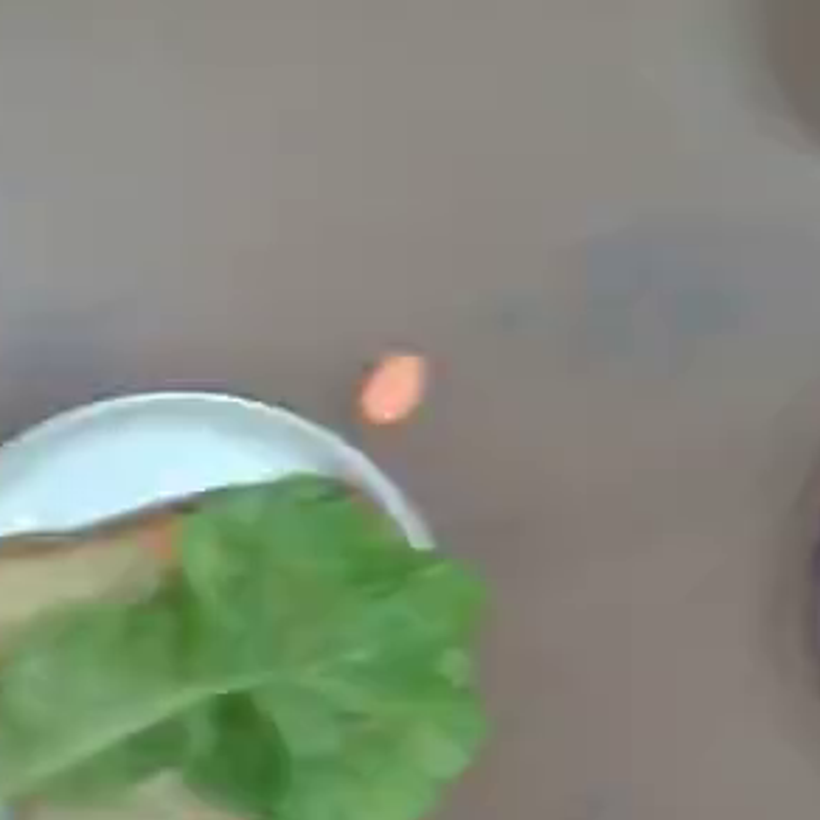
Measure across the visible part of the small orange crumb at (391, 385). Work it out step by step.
True size ≈ 2.3 cm
Edges: (391, 355), (391, 425)
Size in pixels = 425 - 355 = 70 px
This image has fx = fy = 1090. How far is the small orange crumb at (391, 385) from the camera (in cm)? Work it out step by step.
Distance = focal length · true size / size in pixels = 1090 · 2.3 / 70 = 35.8 cm
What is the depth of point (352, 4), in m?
0.335
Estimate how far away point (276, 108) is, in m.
0.335
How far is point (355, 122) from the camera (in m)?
0.343
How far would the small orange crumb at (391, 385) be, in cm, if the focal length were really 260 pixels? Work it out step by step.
Distance = focal length · true size / size in pixels = 260 · 2.3 / 70 = 8.5 cm
